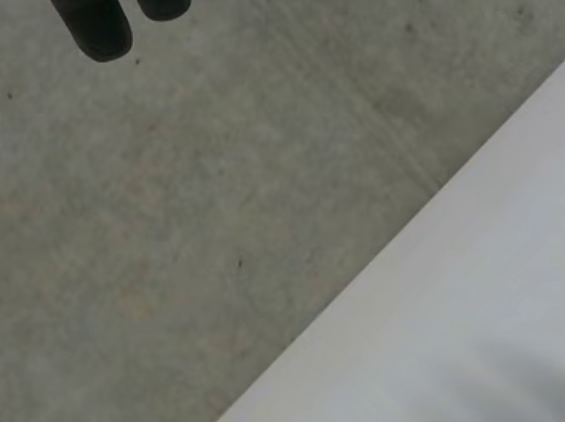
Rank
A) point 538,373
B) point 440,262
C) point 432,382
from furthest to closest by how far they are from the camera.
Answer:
point 440,262 → point 432,382 → point 538,373

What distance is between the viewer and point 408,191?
0.69 metres

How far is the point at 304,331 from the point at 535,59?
403 millimetres

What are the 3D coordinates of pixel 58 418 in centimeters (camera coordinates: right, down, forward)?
(-22.3, 20.8, 65.9)

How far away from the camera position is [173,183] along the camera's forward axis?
0.65 m

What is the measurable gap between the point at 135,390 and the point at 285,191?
10.12 inches

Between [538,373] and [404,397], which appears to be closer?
[538,373]

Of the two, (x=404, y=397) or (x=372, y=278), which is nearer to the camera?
(x=404, y=397)

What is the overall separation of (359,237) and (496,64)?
25.1 centimetres

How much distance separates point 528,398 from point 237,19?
47.8 cm

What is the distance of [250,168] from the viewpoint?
0.66 meters

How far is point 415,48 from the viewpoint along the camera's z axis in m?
0.67

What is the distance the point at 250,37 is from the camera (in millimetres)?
650

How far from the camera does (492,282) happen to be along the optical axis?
0.43 metres

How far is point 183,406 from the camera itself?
0.67 metres

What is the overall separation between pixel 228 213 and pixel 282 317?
126mm

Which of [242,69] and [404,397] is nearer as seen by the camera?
[404,397]

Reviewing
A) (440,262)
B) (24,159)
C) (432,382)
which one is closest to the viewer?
(432,382)

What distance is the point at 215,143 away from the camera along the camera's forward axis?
65.5cm

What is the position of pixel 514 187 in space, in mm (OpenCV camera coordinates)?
(200, -20, 524)

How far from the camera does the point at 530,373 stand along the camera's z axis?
32.3 centimetres

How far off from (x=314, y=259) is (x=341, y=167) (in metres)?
0.10

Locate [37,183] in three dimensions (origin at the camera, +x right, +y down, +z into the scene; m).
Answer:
(-0.236, -0.028, 0.636)
